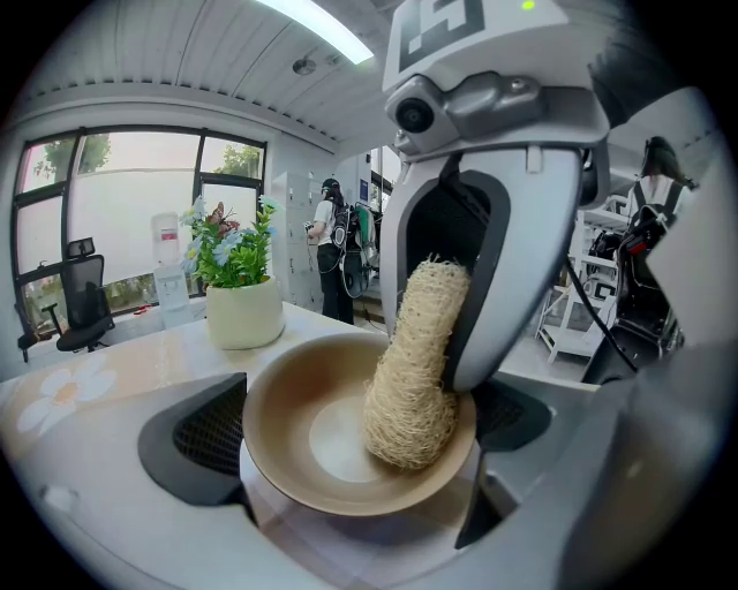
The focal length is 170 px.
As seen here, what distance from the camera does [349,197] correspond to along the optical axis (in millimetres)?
3113

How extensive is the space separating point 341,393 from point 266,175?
2.810m

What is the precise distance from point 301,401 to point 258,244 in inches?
7.20

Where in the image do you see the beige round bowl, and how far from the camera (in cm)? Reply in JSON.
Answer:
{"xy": [295, 428], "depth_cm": 8.6}

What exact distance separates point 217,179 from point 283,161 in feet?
2.992

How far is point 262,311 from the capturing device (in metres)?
0.197

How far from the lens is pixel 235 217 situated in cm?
190.2

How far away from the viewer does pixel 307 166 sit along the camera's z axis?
228.4 centimetres

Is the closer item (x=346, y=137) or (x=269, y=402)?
(x=269, y=402)

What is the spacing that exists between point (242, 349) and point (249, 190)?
268.6 centimetres

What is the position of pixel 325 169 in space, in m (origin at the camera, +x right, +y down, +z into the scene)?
(-0.643, -2.047, 2.565)

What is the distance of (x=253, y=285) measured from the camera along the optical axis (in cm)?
19.3

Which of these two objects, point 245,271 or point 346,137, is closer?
point 245,271

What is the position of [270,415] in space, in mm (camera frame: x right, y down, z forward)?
(-48, 65, 72)

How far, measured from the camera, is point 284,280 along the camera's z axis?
80.79 inches

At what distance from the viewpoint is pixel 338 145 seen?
8.332ft

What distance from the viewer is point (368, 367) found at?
13.7 centimetres

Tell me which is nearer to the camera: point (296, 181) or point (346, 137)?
point (296, 181)
